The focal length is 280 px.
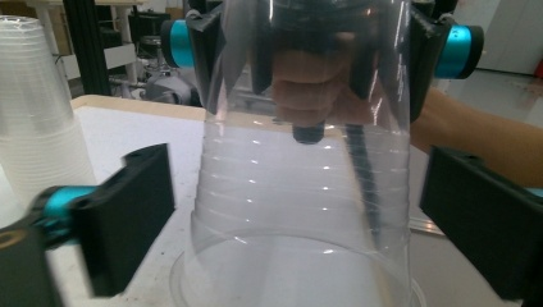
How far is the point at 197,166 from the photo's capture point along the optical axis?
0.399m

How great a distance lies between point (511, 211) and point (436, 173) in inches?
1.16

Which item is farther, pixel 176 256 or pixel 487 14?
pixel 487 14

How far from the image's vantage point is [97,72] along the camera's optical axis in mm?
1198

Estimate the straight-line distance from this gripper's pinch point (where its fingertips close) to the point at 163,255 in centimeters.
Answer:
20.4

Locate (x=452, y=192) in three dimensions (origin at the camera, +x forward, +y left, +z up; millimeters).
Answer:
(84, -55, -12)

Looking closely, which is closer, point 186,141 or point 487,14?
point 186,141

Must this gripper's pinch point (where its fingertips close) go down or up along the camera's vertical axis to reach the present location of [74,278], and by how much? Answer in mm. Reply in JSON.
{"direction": "down", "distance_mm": 96}

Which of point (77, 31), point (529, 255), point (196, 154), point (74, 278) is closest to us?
point (529, 255)

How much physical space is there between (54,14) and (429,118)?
243.6 cm

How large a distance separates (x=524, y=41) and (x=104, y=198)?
21.317ft

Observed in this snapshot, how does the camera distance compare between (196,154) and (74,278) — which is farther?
(196,154)

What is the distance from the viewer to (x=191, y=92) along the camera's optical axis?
2019 mm

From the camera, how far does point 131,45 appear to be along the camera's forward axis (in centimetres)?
241.7

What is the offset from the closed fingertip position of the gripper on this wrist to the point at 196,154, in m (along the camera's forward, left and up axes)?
(0.316, 0.126, 0.007)

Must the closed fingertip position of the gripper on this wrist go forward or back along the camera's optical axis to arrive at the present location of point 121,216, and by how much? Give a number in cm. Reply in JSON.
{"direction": "back", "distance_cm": 4.7}

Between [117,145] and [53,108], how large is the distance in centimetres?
18.0

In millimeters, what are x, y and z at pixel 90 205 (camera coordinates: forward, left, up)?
(59, 39, -11)

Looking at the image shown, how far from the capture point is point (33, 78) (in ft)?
0.778

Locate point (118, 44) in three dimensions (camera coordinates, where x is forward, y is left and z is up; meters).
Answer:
(2.347, 1.303, 0.933)

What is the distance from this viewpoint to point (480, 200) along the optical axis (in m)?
0.074

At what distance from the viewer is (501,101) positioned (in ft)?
11.268

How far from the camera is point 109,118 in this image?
1.669 feet

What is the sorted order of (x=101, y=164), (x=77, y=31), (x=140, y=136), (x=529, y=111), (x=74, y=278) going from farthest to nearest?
(x=529, y=111)
(x=77, y=31)
(x=140, y=136)
(x=101, y=164)
(x=74, y=278)

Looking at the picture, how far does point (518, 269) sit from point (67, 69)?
2.343 metres

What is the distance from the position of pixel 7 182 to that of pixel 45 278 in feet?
1.272

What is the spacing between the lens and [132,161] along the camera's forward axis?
0.080m
